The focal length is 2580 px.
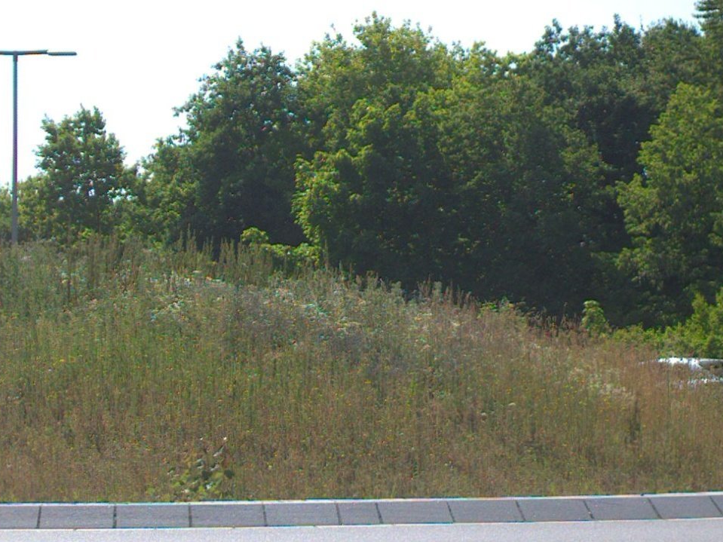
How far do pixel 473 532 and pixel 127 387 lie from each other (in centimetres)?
847

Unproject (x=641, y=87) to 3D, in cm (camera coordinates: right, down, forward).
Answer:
(785, -512, 7279)

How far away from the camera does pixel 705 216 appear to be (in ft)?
221

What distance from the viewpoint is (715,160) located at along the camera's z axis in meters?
67.5

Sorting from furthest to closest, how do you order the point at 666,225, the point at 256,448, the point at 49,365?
the point at 666,225 > the point at 49,365 > the point at 256,448

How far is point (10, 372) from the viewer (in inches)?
1021

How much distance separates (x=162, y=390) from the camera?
24816 mm

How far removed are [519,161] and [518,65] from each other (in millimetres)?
7688

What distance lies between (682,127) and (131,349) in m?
43.6

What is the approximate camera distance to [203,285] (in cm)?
2911

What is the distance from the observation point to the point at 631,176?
72.2 m

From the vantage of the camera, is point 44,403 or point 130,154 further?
point 130,154

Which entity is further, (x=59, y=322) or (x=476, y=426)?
(x=59, y=322)

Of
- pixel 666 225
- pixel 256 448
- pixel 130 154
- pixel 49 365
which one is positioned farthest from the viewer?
pixel 130 154

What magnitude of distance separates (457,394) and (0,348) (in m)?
4.79

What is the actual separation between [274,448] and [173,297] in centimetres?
480

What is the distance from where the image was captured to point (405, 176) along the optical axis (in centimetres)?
6912

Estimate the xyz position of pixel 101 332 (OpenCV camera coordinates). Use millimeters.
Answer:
(-2680, 632, 26583)

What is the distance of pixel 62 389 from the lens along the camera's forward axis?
2469 cm

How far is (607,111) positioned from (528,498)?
55.5 metres

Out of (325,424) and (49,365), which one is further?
(49,365)

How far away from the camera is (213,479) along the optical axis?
20.4 meters

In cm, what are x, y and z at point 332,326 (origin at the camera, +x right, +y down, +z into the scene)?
(-30, 58, 2701)
